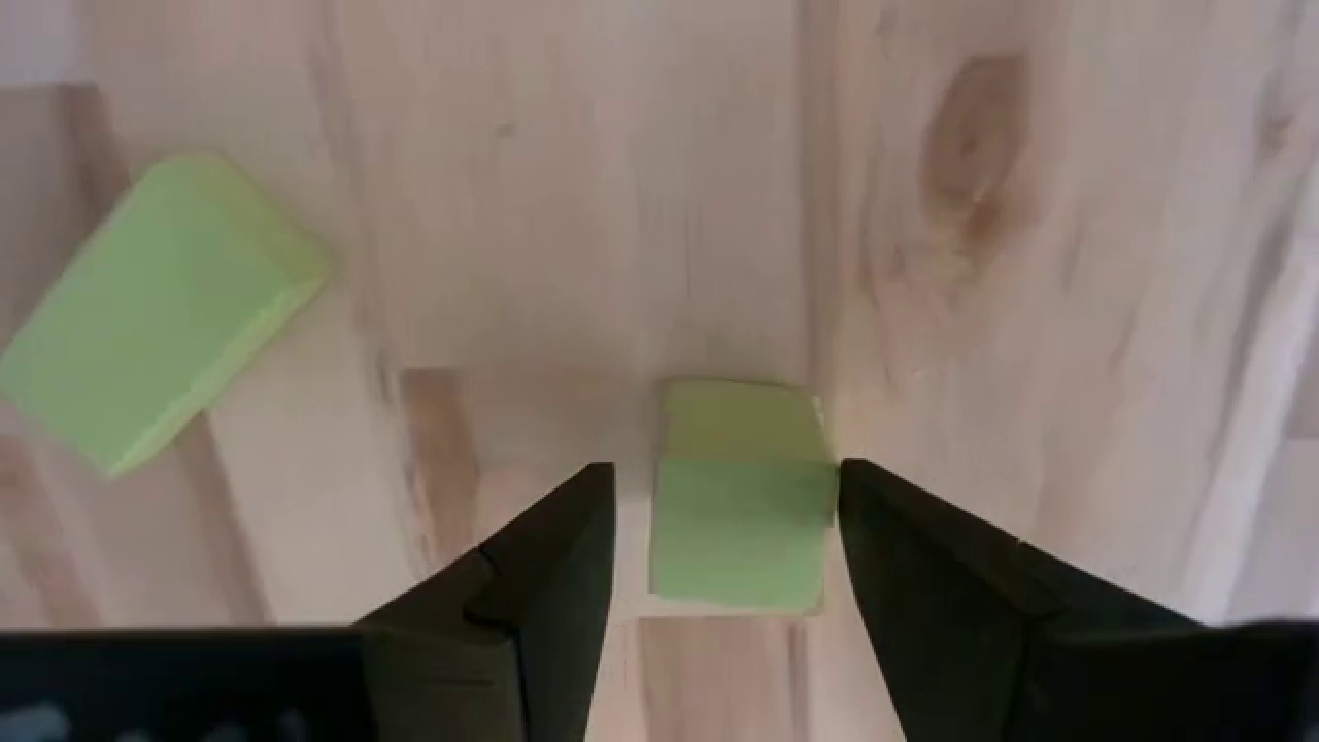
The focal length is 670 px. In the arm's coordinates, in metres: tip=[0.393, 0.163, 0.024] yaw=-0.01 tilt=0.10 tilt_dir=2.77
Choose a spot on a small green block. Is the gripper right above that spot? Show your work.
Small green block: at (736, 497)
Spot straight below the gripper: (738, 486)
Gap right in the image ≈ 0.000 m
Gap up in the image ≈ -0.001 m
Image right, in the arm's axes = (cos(yaw), sin(yaw)) = (cos(-0.01), sin(-0.01)) = (1.000, -0.010)
Image up, in the arm's axes = (-sin(yaw), cos(yaw)) = (0.010, 1.000)
Move = gap right × image right + gap up × image up = 0.000 × (1.000, -0.010) + (-0.001) × (0.010, 1.000) = (0.000, -0.001) m
Goal = tip + move = (0.393, 0.163) + (0.000, -0.001) = (0.393, 0.162) m
Distance to move = √(0.000² + (-0.001)²) = 0.001 m
Lined up (within 0.02 m)? 0.001 < 0.02, so yes
